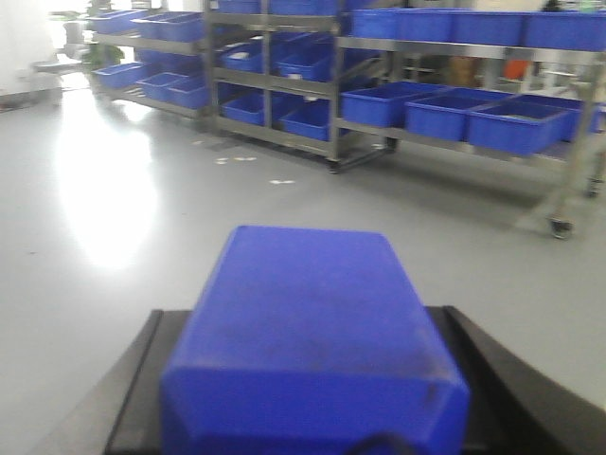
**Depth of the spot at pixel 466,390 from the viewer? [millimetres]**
74 mm.

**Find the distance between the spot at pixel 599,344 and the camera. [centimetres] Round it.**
148 cm.

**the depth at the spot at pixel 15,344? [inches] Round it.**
63 in.

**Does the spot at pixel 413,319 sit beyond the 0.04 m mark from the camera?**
Yes.

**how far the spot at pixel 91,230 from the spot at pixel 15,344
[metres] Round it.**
0.82 m.

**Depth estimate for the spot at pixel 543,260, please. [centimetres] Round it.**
205 cm.

